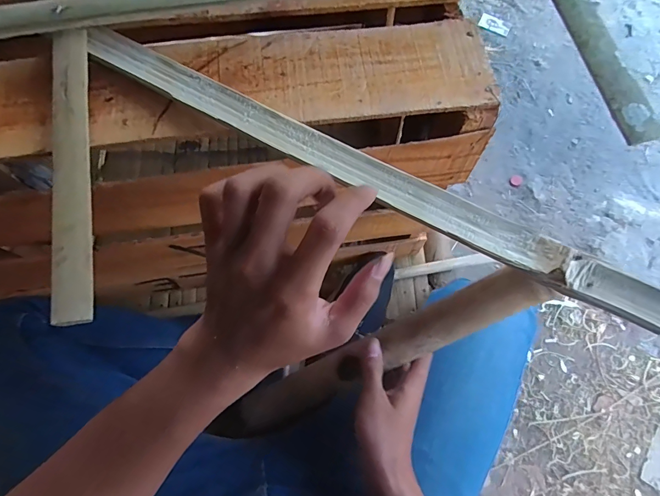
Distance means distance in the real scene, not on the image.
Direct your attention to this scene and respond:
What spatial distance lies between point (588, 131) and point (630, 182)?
24.3 cm

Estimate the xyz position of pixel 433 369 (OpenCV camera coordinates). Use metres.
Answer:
(0.124, 0.144, 0.449)

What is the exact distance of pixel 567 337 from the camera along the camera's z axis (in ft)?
3.905

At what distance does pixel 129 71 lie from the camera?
0.299 m

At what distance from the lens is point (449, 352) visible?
0.461 m

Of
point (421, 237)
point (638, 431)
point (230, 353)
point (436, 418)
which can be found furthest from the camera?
point (638, 431)

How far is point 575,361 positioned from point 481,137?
3.763 ft

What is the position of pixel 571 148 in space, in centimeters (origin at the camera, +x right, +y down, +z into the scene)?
(90.6, -37.0, 139.9)

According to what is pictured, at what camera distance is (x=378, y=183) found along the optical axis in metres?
0.254

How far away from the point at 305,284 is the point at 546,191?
1411 mm

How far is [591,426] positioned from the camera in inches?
43.74

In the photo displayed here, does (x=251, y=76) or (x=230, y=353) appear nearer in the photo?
(x=230, y=353)

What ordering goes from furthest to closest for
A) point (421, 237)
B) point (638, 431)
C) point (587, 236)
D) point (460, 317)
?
point (587, 236) → point (638, 431) → point (421, 237) → point (460, 317)

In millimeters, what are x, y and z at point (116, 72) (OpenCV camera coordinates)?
(-161, -133, 302)

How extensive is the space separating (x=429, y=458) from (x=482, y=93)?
1.213 ft

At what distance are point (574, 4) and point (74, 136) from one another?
38.9cm

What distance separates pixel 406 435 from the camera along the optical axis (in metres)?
0.364

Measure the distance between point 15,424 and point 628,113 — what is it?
0.775 metres

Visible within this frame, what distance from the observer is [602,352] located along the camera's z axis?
3.845ft

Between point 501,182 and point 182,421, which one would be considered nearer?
point 182,421

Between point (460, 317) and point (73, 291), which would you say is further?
point (460, 317)

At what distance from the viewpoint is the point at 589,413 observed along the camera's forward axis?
112.0 cm

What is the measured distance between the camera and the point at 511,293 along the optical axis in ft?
1.098
